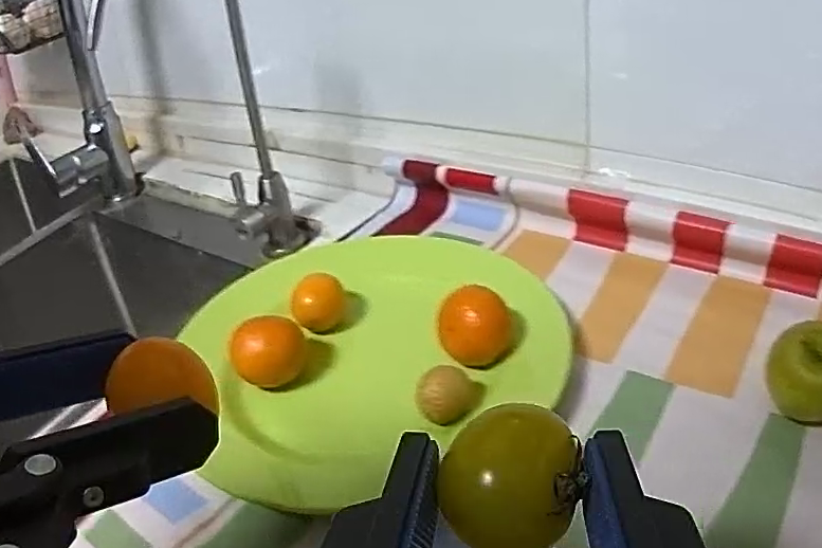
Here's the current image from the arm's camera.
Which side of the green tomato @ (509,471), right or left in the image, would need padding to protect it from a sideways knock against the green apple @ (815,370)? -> right
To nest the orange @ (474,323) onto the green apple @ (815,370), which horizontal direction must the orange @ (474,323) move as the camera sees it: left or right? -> right
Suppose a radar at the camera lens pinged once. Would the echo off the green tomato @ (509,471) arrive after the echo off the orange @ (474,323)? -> no
